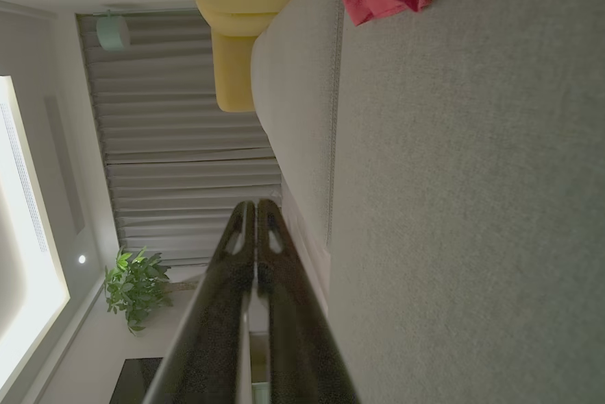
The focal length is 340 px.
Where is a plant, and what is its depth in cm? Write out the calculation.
Position in the image: (134, 282)
Edge pixels: (134, 258), (141, 330)
Span in pixels = √((141 - 134)² + (330 - 258)²) = 72 px
Physical span ≈ 72.3 cm
Distance = focal length × physical span / span in pixels = 340 × 72.3 / 72 = 341.4 cm
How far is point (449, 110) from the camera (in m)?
0.17
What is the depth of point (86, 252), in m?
4.00
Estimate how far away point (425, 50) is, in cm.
19.3
